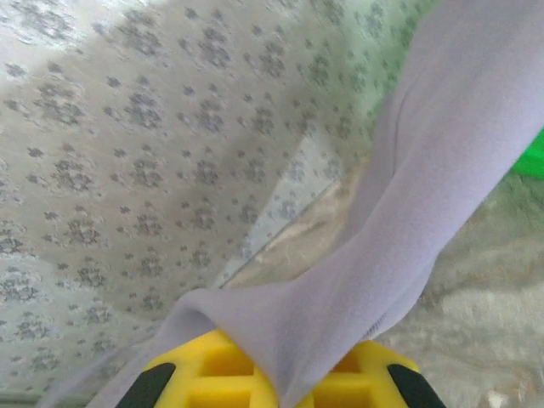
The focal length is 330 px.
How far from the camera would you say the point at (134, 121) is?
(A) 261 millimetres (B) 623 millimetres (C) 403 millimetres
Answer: (C)
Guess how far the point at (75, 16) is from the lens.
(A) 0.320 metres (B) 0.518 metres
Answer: (A)
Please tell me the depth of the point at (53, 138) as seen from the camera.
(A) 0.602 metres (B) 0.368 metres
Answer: (B)
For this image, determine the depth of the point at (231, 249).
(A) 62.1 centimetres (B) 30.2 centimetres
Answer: (A)
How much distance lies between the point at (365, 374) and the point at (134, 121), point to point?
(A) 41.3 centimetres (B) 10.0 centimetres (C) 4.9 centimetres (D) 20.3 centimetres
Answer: (A)
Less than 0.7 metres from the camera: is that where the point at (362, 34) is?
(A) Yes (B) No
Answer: (A)
